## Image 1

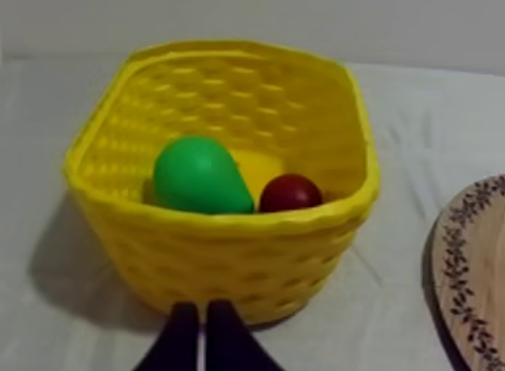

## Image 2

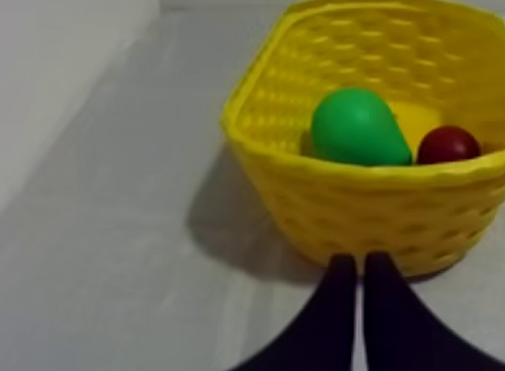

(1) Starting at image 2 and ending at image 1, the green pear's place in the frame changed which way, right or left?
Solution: left
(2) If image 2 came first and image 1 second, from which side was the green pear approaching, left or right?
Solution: right
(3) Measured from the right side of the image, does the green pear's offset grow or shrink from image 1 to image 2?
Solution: shrink
